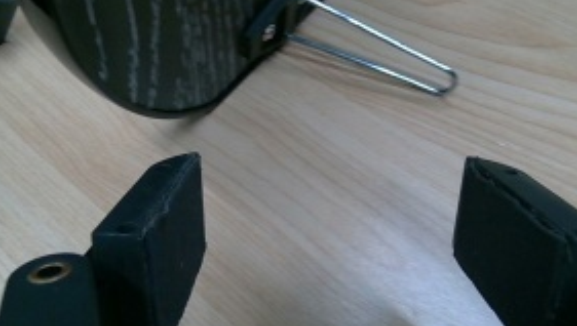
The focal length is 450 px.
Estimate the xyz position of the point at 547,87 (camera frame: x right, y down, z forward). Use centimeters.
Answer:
(10.2, -3.0, 17.5)

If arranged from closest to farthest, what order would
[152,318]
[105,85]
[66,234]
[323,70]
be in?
[152,318] → [105,85] → [66,234] → [323,70]

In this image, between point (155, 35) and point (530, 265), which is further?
point (155, 35)

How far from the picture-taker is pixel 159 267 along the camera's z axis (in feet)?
0.246

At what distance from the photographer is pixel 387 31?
19.7 centimetres

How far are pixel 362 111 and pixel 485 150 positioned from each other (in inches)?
1.82

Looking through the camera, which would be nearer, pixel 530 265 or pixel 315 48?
pixel 530 265

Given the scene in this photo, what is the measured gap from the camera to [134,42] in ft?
0.380

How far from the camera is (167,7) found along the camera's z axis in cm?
12.1

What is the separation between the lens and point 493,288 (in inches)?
3.50

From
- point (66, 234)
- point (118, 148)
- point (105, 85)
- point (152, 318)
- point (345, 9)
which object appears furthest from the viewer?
point (345, 9)

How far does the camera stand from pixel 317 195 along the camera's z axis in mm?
148

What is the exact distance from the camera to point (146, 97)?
132 millimetres

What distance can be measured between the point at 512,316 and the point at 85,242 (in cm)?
12.1

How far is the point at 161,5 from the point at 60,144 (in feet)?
0.256

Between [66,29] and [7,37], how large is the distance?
0.453ft

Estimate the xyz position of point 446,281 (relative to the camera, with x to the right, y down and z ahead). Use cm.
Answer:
(4.6, 3.5, 12.9)

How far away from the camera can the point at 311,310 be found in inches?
4.93

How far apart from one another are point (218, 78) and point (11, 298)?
0.114 m

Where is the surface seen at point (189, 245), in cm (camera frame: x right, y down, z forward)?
(-2.1, 1.7, 9.3)

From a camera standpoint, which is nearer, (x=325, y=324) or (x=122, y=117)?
(x=325, y=324)

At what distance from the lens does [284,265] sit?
13.4 cm

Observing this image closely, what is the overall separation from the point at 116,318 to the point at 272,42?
13.1 centimetres
